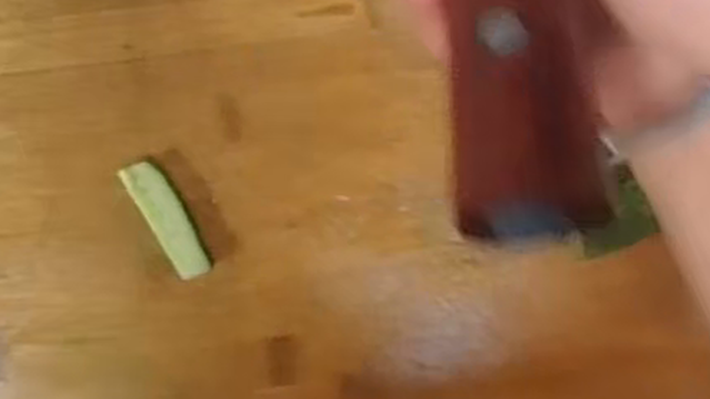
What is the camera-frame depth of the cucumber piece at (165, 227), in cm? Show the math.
Edges: (135, 162), (202, 276)
True size across the view: about 5.4 cm
Size in the image = sqrt((202 - 135)^2 + (276 - 162)^2) = 132 px
Focal length: about 990 px
Depth = focal length * true size / size in the image = 990 * 5.4 / 132 = 40.5 cm
